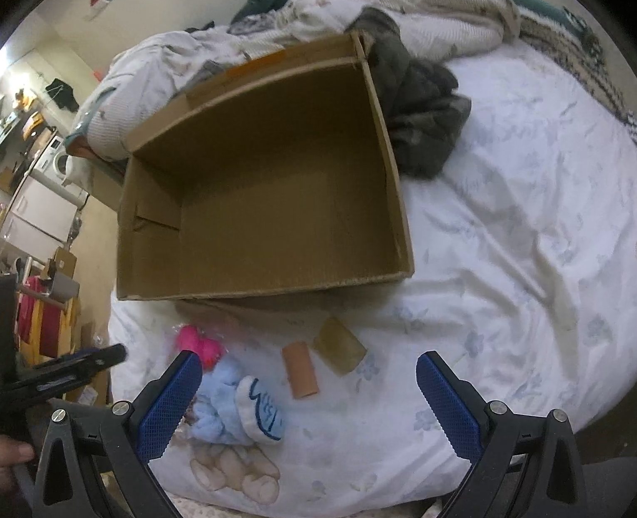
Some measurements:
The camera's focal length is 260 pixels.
What's the camera depth reading for the spot at pixel column 171, row 480? Roughly is fine.

0.19m

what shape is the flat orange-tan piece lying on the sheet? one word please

rectangular

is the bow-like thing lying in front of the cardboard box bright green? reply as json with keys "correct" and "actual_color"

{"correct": false, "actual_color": "pink"}

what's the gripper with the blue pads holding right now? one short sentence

it isn't holding anything, there's nothing gripped between its blue pads.

